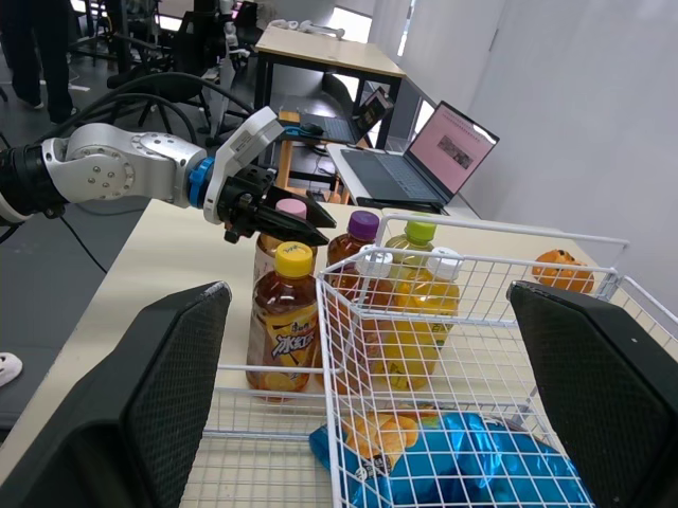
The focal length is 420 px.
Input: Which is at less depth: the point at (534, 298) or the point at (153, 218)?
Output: the point at (534, 298)
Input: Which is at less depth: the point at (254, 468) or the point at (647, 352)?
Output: the point at (647, 352)
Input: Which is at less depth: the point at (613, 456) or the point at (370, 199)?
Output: the point at (613, 456)
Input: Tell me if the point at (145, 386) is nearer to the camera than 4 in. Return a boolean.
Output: true
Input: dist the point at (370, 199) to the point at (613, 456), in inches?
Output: 39.5 in
